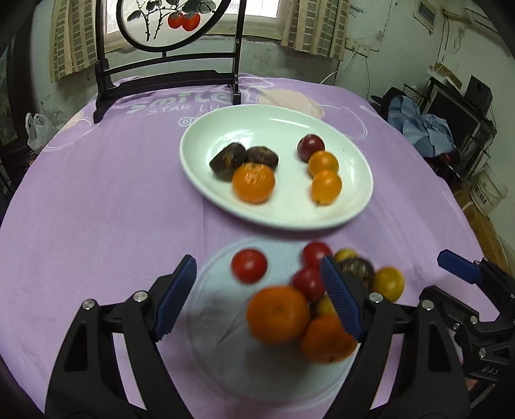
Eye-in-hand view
how far is it the white oval plate at x=322, y=222 to the lone red tomato at x=248, y=266
I need it in cm.
Answer:
roughly 7.3 cm
how far is it the purple tablecloth at x=97, y=193 to the big orange at x=277, y=314
I need it in cm.
Answer:
roughly 24.6 cm
Can the hand, opened 4 cm, get around the lone red tomato at x=248, y=266?
Answer:
yes
Now determine: the lone red tomato at x=248, y=266 or the purple tablecloth at x=97, y=193, which is farther from the camera?
Answer:
The purple tablecloth is further away.
Do you think the big orange at x=277, y=314 or the white oval plate at x=322, y=222 is closer to the camera?
Answer:
The closer one is the big orange.
